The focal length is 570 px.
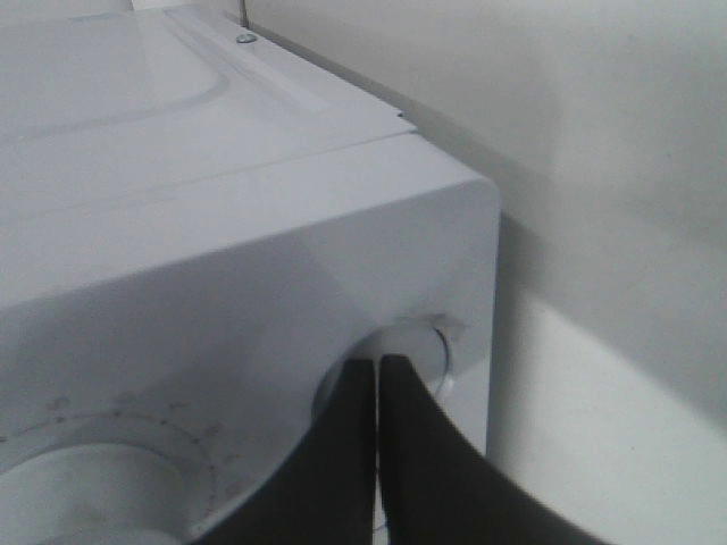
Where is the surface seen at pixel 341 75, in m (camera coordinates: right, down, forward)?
(-0.008, -0.068, 0.220)

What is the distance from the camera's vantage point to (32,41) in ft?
0.79

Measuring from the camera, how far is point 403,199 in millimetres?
112

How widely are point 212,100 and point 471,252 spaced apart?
0.310ft

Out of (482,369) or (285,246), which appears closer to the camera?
(285,246)

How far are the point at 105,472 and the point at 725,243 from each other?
10.8 centimetres

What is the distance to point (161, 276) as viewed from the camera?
91 millimetres

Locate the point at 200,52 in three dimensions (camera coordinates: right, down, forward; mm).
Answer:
(-64, -78, 225)

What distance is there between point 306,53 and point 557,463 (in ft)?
0.61

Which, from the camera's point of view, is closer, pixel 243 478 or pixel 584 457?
pixel 243 478

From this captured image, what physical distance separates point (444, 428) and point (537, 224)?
6.7cm

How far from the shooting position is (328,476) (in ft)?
0.25

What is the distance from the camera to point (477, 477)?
0.07 m

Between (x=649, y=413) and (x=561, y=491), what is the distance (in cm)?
4.6

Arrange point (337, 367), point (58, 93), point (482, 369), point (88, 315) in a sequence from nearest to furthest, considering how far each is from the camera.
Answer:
point (88, 315) → point (337, 367) → point (482, 369) → point (58, 93)

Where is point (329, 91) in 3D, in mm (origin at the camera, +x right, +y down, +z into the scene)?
(-10, -50, 178)

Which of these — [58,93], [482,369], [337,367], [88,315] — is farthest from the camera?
[58,93]

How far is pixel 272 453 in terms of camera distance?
0.386 feet

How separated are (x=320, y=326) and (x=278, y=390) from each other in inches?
0.60

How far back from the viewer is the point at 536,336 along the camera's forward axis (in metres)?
0.15

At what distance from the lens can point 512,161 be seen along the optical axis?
139mm

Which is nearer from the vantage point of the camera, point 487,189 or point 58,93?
point 487,189

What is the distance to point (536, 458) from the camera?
16.0 cm
